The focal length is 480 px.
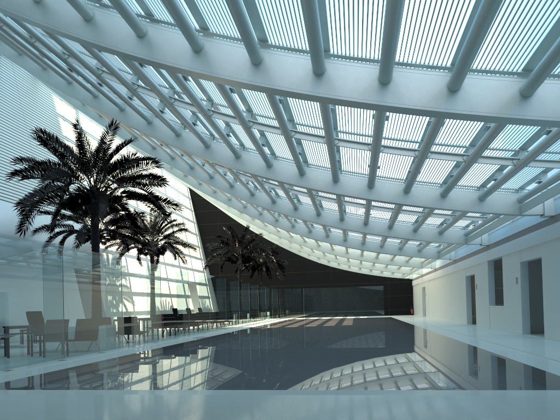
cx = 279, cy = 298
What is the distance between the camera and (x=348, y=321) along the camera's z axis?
3239 cm

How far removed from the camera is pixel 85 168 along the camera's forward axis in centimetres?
1358

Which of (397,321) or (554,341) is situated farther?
(397,321)

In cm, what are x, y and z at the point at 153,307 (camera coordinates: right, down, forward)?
(-429, 30, 1614)

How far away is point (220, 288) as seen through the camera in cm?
2429

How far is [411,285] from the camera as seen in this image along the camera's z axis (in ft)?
140

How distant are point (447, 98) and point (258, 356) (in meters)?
6.46

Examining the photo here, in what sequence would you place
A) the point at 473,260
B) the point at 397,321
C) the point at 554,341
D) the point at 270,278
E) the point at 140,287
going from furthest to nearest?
the point at 270,278, the point at 397,321, the point at 473,260, the point at 140,287, the point at 554,341

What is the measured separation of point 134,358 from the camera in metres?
11.2

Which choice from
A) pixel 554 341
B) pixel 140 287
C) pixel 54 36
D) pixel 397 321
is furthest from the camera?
pixel 397 321

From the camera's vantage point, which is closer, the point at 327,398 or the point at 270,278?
the point at 327,398

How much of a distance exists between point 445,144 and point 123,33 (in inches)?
250

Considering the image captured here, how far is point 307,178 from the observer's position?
13.2 metres

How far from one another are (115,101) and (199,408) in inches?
448

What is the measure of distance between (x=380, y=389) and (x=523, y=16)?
28193 millimetres

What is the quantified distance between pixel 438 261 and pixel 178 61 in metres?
24.4

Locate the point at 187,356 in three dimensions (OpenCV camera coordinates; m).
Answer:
(-2.16, 1.36, 11.20)

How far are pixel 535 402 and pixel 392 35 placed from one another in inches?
174

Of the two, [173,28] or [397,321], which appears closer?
[173,28]

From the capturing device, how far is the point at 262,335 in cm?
1882

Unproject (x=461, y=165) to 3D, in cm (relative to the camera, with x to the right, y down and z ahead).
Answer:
(385, -282, 1013)

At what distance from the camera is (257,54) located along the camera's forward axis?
270 inches

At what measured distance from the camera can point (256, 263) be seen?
34487 millimetres
